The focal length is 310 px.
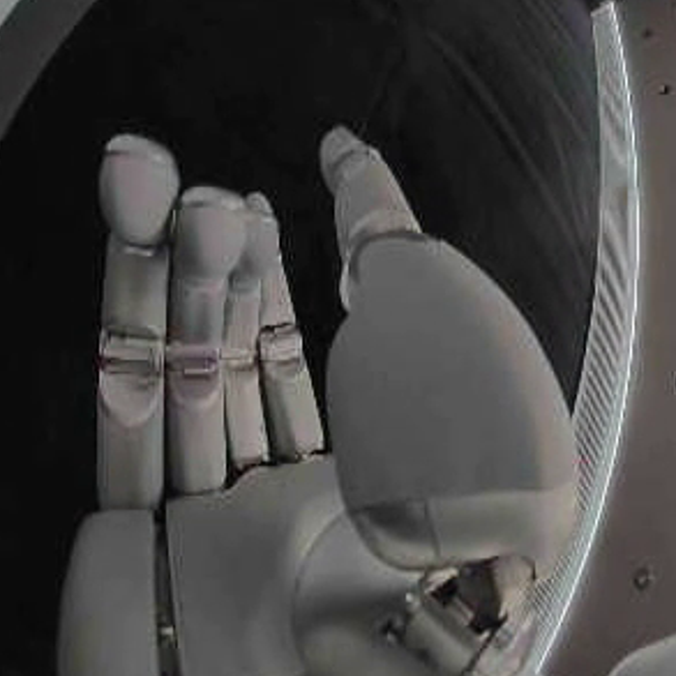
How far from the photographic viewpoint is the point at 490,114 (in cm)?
83.1

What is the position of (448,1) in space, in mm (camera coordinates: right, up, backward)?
(387, 872, -726)

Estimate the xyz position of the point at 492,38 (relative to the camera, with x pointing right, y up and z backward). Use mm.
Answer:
(591, 854, -824)

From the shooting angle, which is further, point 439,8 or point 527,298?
point 527,298

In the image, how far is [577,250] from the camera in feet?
3.735

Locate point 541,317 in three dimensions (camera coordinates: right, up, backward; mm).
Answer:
(750, 38, -1005)

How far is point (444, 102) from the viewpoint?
74.1 cm

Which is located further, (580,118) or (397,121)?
(580,118)

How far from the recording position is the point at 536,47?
95.6 cm

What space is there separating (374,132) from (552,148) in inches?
36.72

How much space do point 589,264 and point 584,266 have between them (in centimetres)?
6.8

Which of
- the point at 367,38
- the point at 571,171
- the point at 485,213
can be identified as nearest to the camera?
the point at 367,38

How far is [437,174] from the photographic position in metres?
0.746

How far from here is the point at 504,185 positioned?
2.870 ft

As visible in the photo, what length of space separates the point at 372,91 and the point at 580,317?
1235mm

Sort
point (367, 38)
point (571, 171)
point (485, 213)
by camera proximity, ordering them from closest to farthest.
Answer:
point (367, 38)
point (485, 213)
point (571, 171)

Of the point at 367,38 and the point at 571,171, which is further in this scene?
the point at 571,171

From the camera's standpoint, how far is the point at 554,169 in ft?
3.361

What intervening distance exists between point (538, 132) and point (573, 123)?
437 millimetres

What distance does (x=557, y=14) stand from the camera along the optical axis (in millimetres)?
1064

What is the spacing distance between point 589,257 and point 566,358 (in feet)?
1.522

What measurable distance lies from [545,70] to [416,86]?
2.939ft

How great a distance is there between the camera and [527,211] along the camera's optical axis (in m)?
0.939
